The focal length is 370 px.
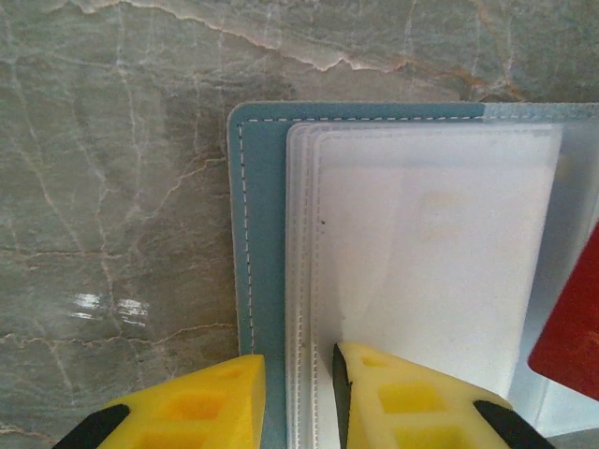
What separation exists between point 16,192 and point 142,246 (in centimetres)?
2.9

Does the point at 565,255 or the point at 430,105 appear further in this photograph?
the point at 565,255

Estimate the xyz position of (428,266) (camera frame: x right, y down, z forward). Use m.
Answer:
(0.034, 0.010, 0.094)

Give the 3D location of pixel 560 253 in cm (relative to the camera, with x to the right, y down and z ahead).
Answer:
(7.7, 0.8, 10.5)

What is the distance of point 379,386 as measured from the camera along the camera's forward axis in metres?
0.068

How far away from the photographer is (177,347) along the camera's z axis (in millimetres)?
96

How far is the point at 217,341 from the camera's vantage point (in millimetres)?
97

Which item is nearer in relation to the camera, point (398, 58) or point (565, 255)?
point (398, 58)

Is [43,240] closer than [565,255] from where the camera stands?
Yes

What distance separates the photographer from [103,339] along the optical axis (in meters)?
0.092

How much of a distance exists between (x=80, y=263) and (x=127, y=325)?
0.019 meters

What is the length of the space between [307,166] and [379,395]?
48 mm

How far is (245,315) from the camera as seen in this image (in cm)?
9.3

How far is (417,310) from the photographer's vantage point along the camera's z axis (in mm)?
96

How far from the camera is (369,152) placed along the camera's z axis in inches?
3.19

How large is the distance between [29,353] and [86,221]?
0.122 ft

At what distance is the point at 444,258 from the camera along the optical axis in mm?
94
